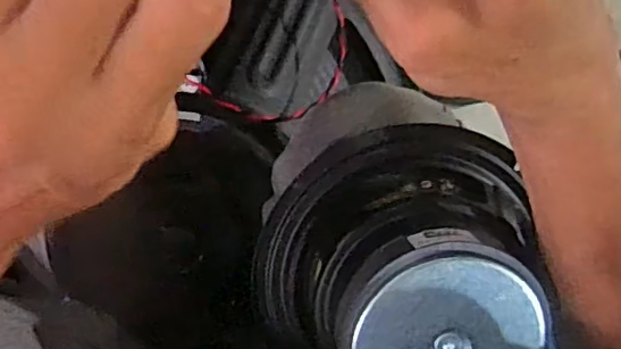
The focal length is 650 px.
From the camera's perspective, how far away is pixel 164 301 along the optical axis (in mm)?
418

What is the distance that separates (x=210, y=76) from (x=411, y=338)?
0.251 metres

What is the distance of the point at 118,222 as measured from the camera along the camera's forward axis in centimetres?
40.5

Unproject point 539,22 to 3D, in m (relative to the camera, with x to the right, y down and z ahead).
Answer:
(0.063, -0.041, 0.183)

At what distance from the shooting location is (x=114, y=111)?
5.88 inches

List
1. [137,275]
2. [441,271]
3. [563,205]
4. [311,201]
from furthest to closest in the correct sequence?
[137,275], [311,201], [441,271], [563,205]

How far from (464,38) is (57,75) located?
10.3cm

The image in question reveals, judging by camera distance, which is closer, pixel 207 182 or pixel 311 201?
pixel 311 201

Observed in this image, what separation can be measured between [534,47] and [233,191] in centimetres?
27.8

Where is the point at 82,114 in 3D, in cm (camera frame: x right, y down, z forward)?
(-5.2, -1.3, 14.7)

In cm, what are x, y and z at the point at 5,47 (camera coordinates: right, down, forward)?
(-6.6, -2.7, 14.1)

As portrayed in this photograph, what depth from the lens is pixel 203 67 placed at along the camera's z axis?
0.459 meters

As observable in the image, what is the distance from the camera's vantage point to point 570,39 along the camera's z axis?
199 mm

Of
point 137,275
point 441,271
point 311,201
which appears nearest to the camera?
point 441,271

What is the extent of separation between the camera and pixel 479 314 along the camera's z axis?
28.7cm

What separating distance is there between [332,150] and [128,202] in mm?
144

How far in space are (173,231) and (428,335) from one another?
7.86 inches

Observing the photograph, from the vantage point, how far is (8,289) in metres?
0.355

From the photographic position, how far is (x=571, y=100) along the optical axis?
8.39 inches

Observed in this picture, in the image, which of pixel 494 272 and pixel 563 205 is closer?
pixel 563 205

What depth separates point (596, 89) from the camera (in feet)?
0.708

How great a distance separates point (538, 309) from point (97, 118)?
224 mm
